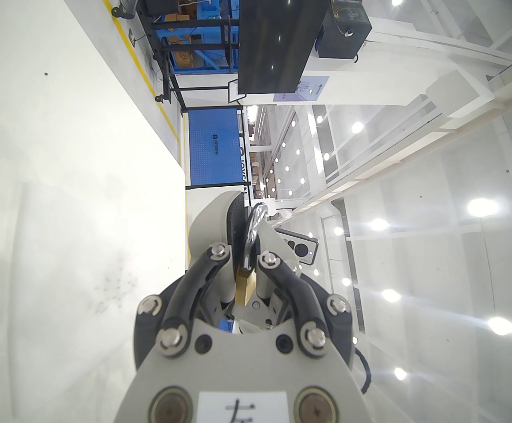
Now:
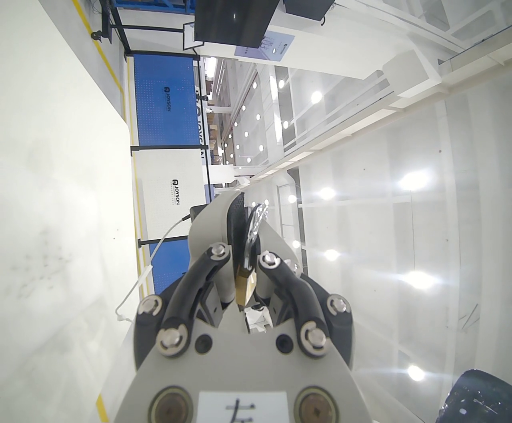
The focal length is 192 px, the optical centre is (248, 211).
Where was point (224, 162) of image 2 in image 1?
[266, 195]
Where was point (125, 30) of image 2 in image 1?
[182, 92]
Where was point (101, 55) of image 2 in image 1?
[163, 114]
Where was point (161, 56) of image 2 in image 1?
[210, 109]
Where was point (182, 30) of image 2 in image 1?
[227, 87]
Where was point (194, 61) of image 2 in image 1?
[238, 111]
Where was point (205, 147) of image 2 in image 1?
[248, 183]
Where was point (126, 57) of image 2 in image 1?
[182, 113]
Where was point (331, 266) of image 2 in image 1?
[390, 309]
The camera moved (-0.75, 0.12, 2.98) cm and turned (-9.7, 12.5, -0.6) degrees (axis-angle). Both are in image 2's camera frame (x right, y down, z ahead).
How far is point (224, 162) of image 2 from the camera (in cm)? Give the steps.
Same point in image 1: (266, 195)
Lens distortion: small
Corrected for the turn = (266, 195) rotated by (9.7, -12.5, 0.6) degrees = (224, 161)
Shift in y = 161 - 162 = -1 px, too small to triangulate
Depth by eye ~ 867.5 cm
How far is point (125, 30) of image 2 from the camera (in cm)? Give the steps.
Same point in image 1: (182, 92)
Lens distortion: too large to triangulate
Depth by eye ~ 238.5 cm
